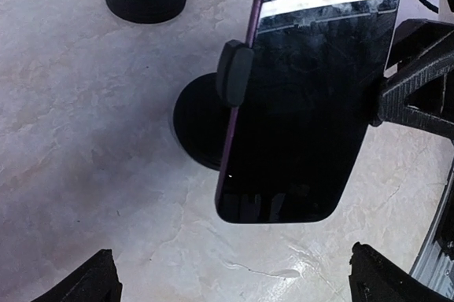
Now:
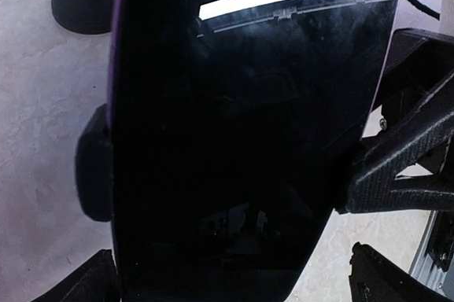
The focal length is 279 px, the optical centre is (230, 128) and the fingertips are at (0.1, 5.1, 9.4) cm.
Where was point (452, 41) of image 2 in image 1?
[444, 23]
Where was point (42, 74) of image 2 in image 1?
[99, 53]
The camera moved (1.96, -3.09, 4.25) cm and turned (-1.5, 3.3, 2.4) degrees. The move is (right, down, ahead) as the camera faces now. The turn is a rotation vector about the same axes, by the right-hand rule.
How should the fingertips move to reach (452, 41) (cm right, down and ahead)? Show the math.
Match in image 1: (444, 23)
Lens distortion: too large to triangulate
Depth by eye ~ 8.9 cm
Right of the camera ~ 9.6 cm
Down from the camera ~ -3.8 cm
Offset = (right, down, depth) - fingertips = (9.6, -3.8, 8.9) - (0.1, 5.1, 9.4) = (9.5, -8.9, -0.5) cm
If I closed now, would that point be between the fingertips? no
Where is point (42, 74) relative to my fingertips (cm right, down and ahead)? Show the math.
Match in image 1: (99, 53)
Lens distortion: too large to triangulate
Depth by eye ~ 22.8 cm
Right of the camera ~ -18.6 cm
Down from the camera ~ -5.4 cm
Offset = (right, down, depth) - fingertips = (-18.6, -5.4, 22.8) - (0.1, 5.1, 9.4) = (-18.7, -10.5, 13.4) cm
If I closed now, would that point be between the fingertips? no
